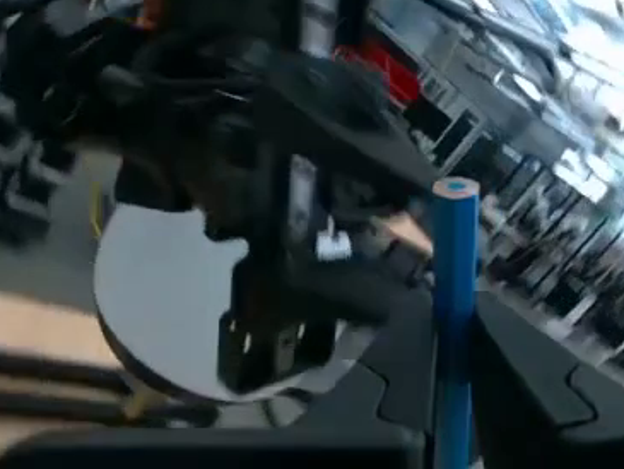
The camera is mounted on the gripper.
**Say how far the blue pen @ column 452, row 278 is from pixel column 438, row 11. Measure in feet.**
Just about 19.4 ft.

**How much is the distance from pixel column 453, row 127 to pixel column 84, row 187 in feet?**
I get 11.6 ft.

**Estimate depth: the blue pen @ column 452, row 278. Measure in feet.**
0.3 ft, roughly.

